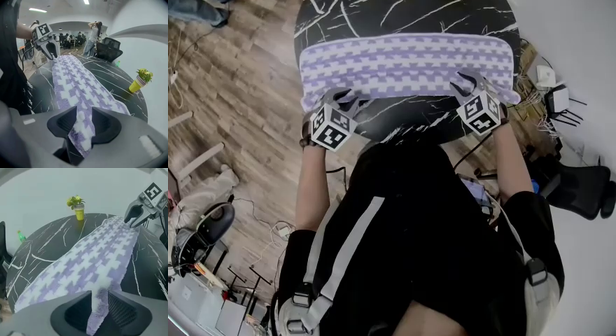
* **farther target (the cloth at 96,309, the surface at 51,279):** The surface at 51,279
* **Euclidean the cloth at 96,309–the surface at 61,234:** 14.1 in
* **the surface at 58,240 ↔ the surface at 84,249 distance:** 6.0 in
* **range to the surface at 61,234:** 14.7 in
